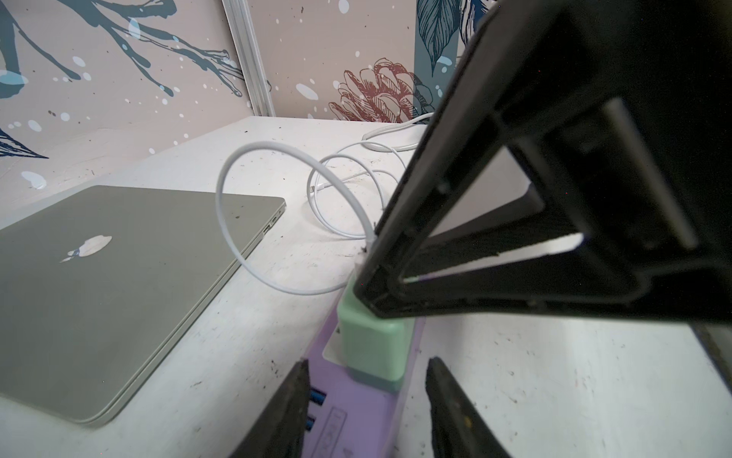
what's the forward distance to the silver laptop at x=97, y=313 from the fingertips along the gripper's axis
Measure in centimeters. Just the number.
7.1
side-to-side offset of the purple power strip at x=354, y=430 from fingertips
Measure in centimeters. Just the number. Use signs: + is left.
0.4
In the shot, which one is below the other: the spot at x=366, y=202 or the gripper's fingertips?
the gripper's fingertips
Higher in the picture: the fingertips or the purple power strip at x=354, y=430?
the fingertips
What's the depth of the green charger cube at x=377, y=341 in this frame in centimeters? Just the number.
9.1
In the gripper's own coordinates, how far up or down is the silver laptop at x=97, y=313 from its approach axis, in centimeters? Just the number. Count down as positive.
4.5
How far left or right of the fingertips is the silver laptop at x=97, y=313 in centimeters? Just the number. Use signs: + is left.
18.7
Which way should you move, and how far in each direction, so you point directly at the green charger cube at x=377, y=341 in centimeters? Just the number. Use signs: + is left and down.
[-0.5, -1.2]
